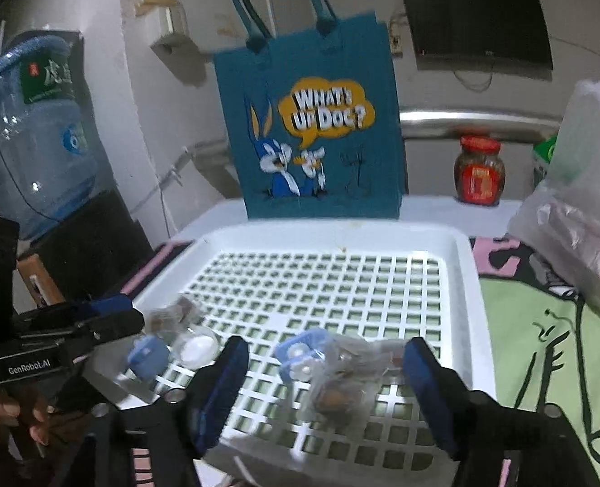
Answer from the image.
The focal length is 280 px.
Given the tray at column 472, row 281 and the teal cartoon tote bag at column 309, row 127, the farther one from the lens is the teal cartoon tote bag.
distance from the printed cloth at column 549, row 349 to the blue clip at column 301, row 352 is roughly 18.8 centimetres
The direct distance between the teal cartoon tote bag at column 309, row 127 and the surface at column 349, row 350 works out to 32.6 centimetres.
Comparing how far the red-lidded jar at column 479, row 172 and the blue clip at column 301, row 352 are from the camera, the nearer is the blue clip.
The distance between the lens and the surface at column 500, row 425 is 4.9 centimetres.
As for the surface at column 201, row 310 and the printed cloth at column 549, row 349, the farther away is the surface at column 201, row 310.
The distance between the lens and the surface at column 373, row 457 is 11.2 centimetres.
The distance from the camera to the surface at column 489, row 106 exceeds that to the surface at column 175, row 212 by 53.2 centimetres.
